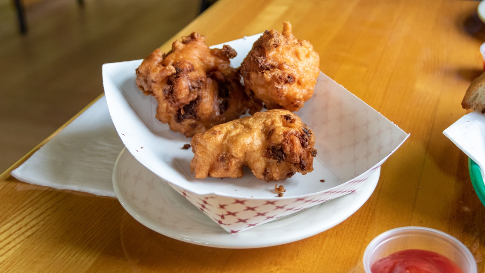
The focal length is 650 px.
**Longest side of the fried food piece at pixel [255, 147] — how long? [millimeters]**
76 millimetres

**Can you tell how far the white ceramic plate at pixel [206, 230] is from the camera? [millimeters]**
382 millimetres

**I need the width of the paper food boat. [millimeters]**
127 millimetres

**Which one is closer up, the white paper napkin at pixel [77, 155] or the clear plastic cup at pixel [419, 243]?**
the clear plastic cup

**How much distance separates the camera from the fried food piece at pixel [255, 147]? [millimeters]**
412 millimetres

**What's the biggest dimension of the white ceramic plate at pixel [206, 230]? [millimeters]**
141 millimetres

